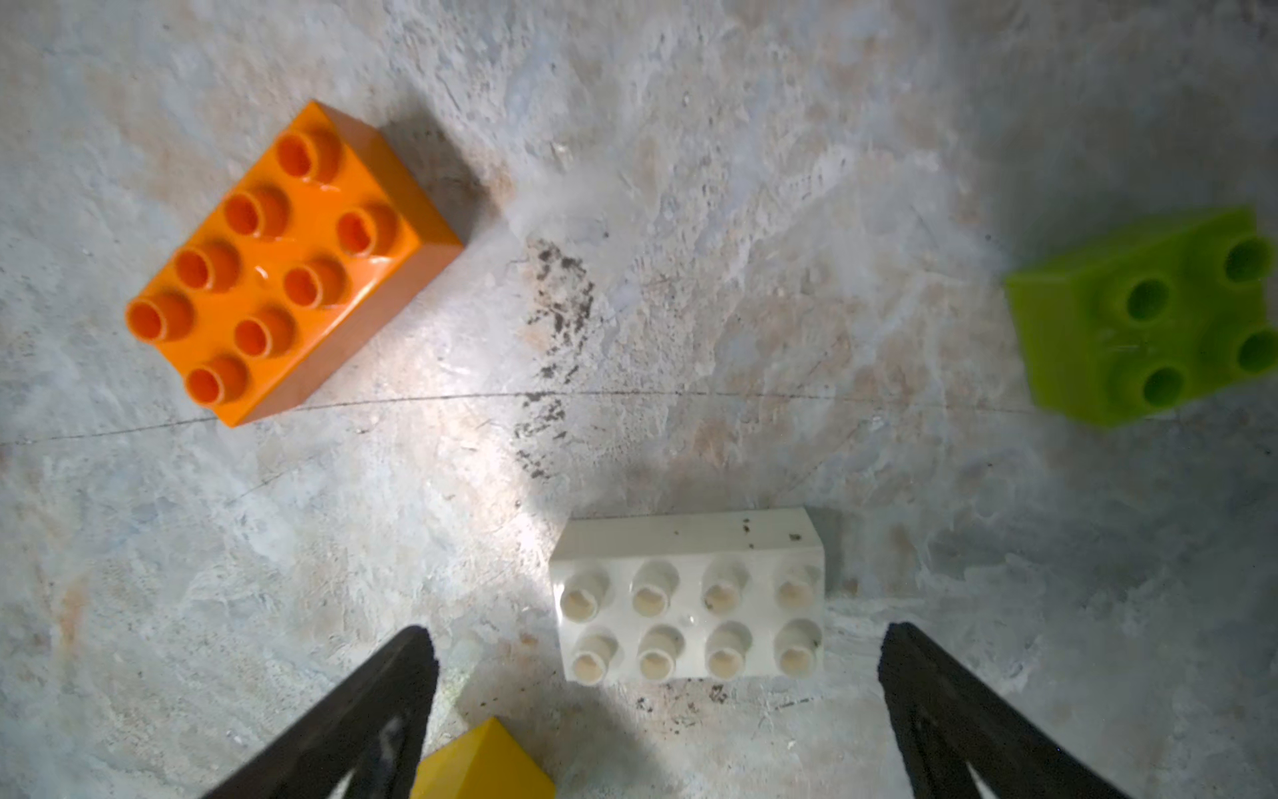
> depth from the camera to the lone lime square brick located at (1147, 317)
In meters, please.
0.083 meters.
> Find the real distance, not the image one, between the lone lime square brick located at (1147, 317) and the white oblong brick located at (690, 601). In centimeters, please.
10.5 centimeters.
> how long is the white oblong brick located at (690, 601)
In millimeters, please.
63 millimeters.
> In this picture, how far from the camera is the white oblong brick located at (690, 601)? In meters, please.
0.108 meters.
